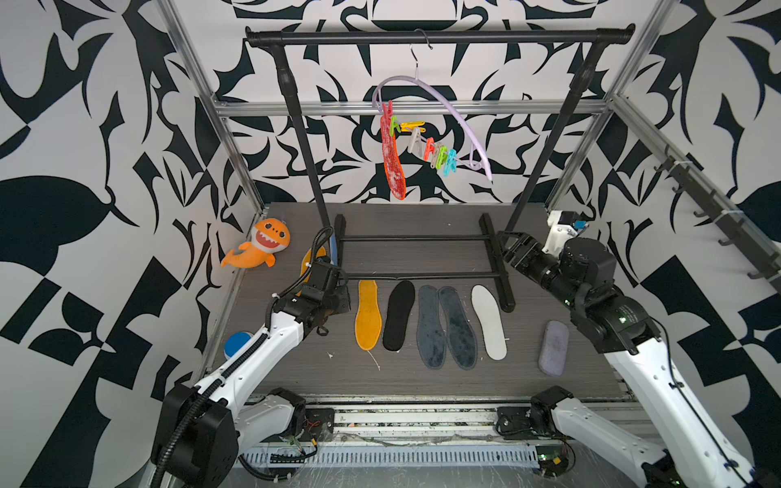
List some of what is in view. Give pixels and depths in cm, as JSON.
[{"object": "black foam insole", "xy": [402, 298], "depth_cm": 97.9}, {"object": "grey fabric case", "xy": [552, 354], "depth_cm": 83.5}, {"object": "orange shark plush toy", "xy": [271, 236], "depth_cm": 102.5}]
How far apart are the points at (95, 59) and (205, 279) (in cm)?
58.9
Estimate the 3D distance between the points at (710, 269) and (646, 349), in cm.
48.6
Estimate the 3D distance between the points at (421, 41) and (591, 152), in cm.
81.9
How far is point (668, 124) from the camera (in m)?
0.753
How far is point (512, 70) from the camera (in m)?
0.877
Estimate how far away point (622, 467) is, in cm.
50.3
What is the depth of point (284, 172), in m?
1.156
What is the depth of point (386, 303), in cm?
95.9
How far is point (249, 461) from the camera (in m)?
0.707
